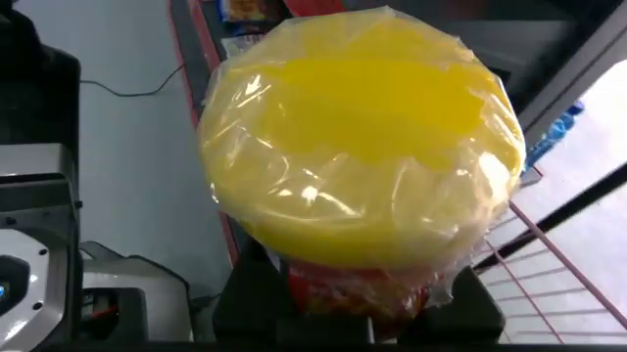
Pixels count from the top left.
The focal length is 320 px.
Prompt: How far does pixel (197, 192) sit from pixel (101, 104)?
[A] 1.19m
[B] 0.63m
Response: B

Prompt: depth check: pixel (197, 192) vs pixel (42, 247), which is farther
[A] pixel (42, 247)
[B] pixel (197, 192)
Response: B

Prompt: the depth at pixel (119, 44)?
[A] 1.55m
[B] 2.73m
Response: A

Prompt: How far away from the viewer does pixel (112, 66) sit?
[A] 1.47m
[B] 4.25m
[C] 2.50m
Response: A

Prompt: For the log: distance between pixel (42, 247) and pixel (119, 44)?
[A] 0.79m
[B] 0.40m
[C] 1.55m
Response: C

